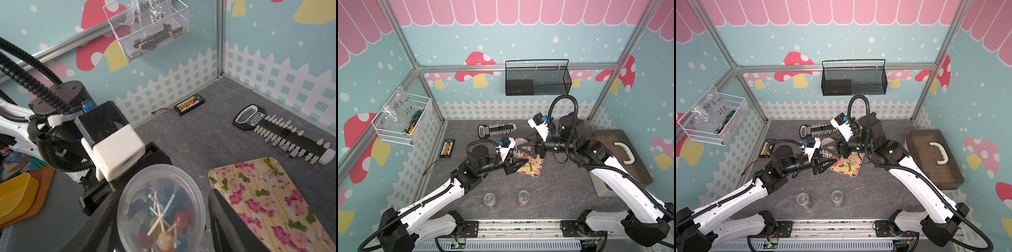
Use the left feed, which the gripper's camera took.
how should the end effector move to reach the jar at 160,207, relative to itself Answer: 0.1 inches left, then 0.2 inches down, then 0.0 inches forward.
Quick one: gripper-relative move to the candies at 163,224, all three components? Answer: 0.0 inches left, then 0.4 inches down, then 0.3 inches back.
